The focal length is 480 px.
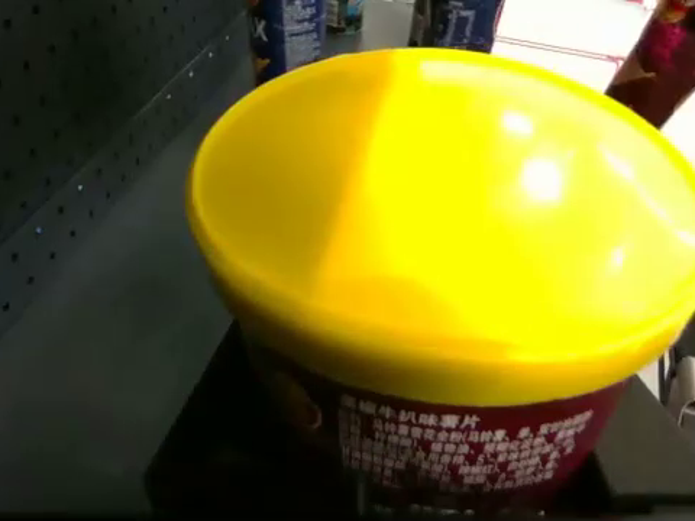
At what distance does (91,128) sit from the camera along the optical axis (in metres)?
0.37

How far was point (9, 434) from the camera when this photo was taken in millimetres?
284

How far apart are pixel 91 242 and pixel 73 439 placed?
164mm

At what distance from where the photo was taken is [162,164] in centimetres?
45.4

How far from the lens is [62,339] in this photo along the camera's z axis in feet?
1.08

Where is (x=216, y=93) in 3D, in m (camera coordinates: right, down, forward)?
(-0.145, -0.185, 0.537)

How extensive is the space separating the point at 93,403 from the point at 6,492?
0.06 metres

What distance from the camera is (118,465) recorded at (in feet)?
0.91

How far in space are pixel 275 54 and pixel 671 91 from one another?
34.3 centimetres

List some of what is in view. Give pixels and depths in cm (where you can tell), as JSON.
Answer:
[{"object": "grey shelf", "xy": [93, 303], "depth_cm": 35.0}, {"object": "black wall", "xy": [5, 130], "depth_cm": 29.5}, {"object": "dark red can", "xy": [485, 433]}, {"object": "yellow lid", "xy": [448, 217]}]

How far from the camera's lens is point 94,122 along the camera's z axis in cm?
36.8

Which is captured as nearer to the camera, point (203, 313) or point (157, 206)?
point (203, 313)

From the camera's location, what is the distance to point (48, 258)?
0.35 m

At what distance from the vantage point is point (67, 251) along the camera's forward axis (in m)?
0.37

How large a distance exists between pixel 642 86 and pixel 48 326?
51.3 cm

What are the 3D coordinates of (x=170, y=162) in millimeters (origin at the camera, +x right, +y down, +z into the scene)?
(-167, -92, 457)

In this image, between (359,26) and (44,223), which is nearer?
(44,223)
